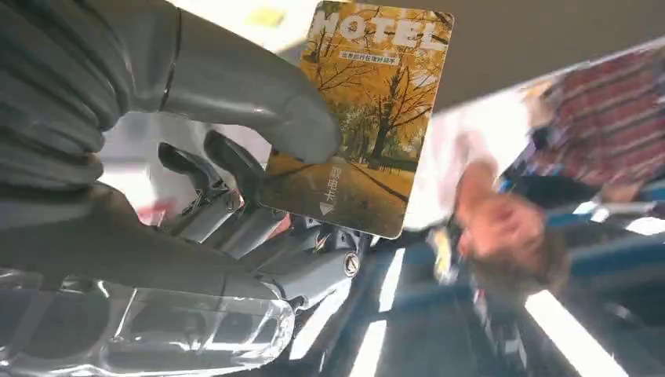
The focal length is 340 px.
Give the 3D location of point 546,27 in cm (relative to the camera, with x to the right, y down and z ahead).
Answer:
(13.4, -10.2, 21.0)

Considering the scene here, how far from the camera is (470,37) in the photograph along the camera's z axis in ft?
0.765

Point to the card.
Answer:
(363,118)

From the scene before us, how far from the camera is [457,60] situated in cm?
23.2

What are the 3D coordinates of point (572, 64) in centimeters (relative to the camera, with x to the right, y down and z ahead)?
(14.0, -7.4, 19.7)

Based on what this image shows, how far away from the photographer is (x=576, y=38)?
20.0 centimetres

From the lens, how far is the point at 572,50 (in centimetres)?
19.9

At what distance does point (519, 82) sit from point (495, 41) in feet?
0.122

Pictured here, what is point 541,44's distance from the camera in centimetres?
20.9

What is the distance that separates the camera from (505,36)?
0.726 feet

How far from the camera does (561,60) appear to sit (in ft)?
0.657

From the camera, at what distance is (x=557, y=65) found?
20.0cm
